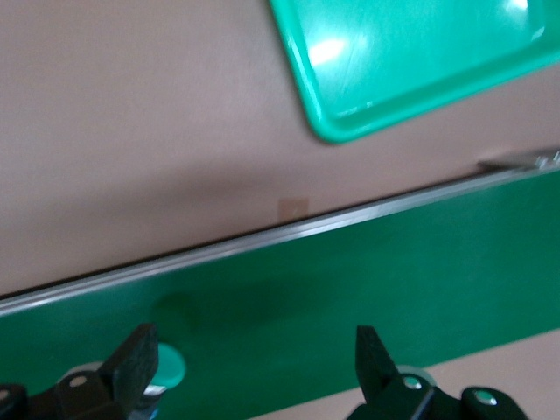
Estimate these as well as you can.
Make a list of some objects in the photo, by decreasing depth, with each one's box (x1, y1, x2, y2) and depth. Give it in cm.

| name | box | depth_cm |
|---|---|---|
| green plastic tray | [270, 0, 560, 143] | 29.5 |
| teal round cap | [150, 343, 186, 388] | 25.3 |

